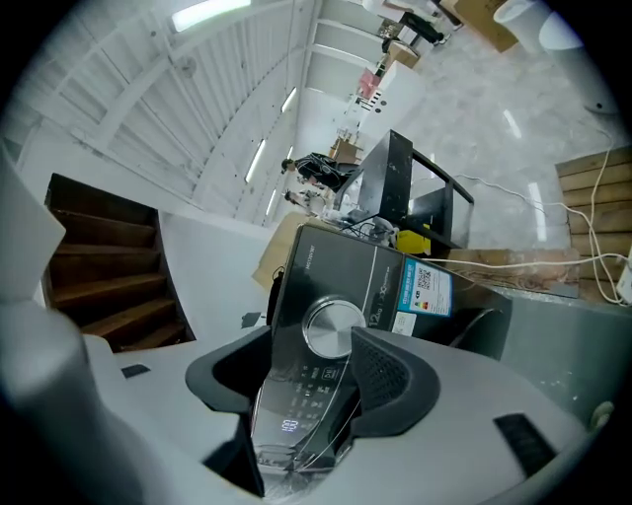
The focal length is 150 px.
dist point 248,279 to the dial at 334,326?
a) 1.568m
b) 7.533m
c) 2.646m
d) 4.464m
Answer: a) 1.568m
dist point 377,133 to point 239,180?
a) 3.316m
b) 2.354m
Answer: a) 3.316m
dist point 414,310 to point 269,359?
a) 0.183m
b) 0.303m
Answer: a) 0.183m
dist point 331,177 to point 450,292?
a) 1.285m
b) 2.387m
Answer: b) 2.387m
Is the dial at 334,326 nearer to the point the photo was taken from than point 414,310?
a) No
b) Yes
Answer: b) Yes
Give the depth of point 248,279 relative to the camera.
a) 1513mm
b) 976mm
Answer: a) 1513mm
